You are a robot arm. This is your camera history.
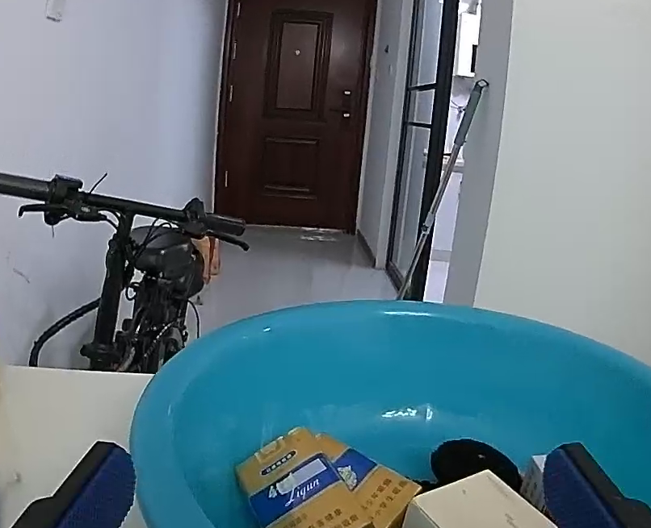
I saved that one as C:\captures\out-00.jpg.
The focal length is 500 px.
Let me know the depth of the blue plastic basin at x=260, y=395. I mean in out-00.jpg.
Roughly 1.1 ft.
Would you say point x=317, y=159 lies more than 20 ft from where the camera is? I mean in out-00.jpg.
Nope.
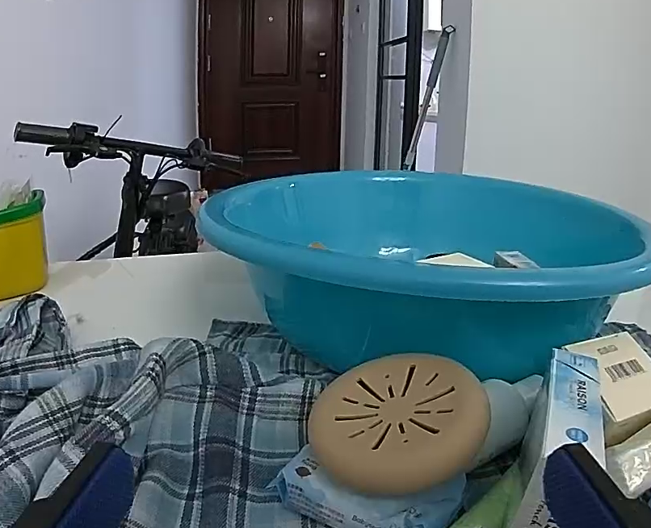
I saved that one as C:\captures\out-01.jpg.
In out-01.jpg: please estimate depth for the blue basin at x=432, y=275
Roughly 0.7 ft.
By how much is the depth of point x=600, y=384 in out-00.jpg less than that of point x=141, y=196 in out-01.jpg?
1.9 ft.
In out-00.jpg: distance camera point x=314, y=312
Roughly 1.2 ft.
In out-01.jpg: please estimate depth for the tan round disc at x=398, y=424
Roughly 0.7 ft.
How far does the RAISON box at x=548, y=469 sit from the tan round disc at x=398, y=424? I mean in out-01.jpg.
Roughly 0.4 ft.
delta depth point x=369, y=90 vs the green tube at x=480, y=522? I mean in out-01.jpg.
Roughly 10.3 ft.
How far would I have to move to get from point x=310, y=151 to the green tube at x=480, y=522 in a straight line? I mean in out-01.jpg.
Roughly 13.6 ft.
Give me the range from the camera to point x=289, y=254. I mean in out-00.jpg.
Roughly 12.0 ft.
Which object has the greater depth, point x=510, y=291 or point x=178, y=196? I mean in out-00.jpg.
Point x=178, y=196.
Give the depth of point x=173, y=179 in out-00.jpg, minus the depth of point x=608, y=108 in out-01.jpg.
3.6 ft.
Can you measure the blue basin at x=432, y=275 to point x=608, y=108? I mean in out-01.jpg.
Roughly 5.8 ft.
